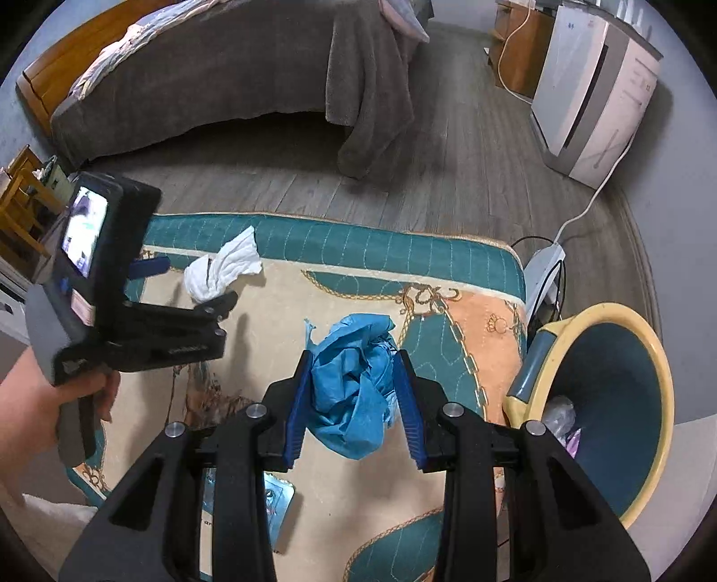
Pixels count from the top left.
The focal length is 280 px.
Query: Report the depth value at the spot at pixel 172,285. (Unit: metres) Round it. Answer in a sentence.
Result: The distance between the lens and the spot at pixel 172,285 is 0.26 metres.
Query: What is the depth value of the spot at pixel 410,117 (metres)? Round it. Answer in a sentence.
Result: From the viewpoint of this photo, the spot at pixel 410,117 is 0.61 metres away.
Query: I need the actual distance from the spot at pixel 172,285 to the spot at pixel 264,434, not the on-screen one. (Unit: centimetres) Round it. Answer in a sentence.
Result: As the crow flies, the spot at pixel 172,285 to the spot at pixel 264,434 is 26 centimetres.
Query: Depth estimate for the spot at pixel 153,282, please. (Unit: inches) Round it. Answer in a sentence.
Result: The spot at pixel 153,282 appears at a camera distance of 10 inches.
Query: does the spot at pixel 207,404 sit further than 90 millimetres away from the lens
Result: yep
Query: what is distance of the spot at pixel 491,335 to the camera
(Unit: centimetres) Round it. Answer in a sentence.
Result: From where the picture was taken, the spot at pixel 491,335 is about 21 centimetres away.
